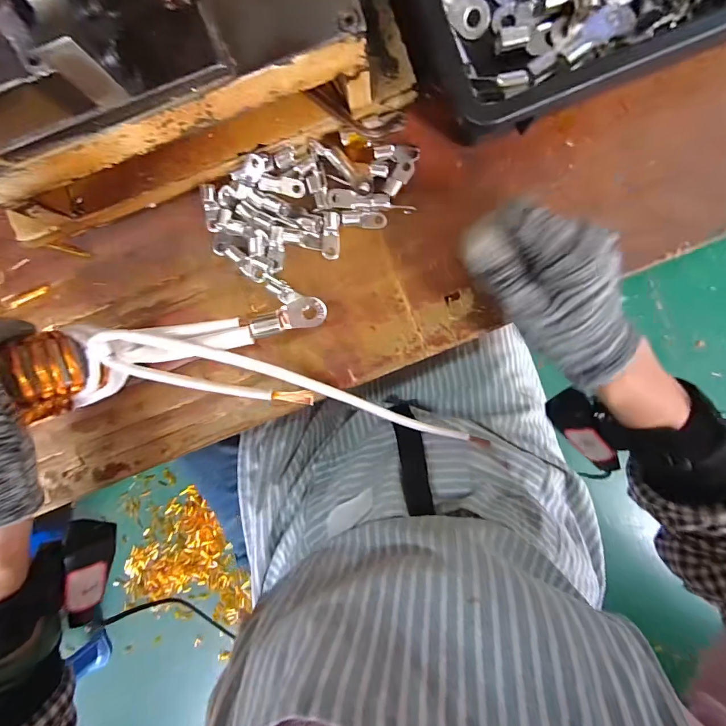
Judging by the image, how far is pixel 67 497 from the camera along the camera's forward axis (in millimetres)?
314

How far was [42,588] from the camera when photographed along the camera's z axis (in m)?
0.264

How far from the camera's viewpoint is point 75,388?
0.779 ft

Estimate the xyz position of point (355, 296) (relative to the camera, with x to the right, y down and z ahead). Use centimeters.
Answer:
(-0.6, -5.0, 29.9)

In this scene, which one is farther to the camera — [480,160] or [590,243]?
[480,160]

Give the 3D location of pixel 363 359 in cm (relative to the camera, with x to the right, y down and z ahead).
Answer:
(0.1, -0.2, 30.1)

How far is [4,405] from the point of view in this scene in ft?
0.697

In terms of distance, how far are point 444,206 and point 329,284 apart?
100 millimetres

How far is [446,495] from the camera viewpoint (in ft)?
1.171

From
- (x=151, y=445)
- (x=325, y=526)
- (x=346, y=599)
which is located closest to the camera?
(x=346, y=599)

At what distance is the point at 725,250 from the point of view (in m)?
0.926

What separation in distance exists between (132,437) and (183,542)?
869mm

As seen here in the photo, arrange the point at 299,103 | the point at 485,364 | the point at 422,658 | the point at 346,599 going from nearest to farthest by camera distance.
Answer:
the point at 422,658
the point at 346,599
the point at 299,103
the point at 485,364

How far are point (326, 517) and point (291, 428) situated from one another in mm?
107

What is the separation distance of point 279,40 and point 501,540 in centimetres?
34.2

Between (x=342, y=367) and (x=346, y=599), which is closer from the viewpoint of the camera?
(x=346, y=599)

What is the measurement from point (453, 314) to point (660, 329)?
3.089 ft

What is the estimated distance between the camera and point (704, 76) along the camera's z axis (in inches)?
10.74

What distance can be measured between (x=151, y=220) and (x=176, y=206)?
0.88 inches

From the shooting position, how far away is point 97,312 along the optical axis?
0.313 metres

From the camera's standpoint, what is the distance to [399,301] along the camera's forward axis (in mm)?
297

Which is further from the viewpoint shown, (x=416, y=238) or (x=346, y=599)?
(x=416, y=238)

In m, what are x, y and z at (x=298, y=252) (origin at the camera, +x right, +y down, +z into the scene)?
(-0.048, -0.082, 0.299)
